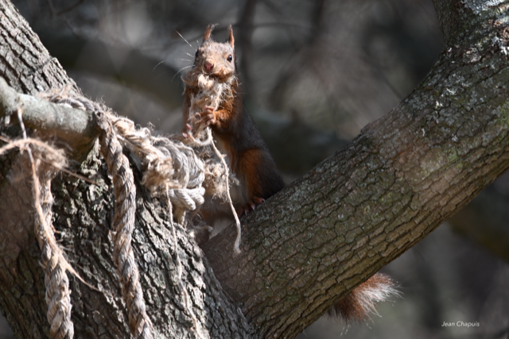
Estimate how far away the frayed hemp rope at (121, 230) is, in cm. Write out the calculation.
Opposite edges: (64, 90), (152, 338)
Physical size ≈ 27.3 cm
Size in pixels = √((152 - 64)² + (338 - 90)²) = 263 px
Focal length ≈ 7870 px
Depth = focal length × physical size / size in pixels = 7870 × 27.3 / 263 = 816.9 cm
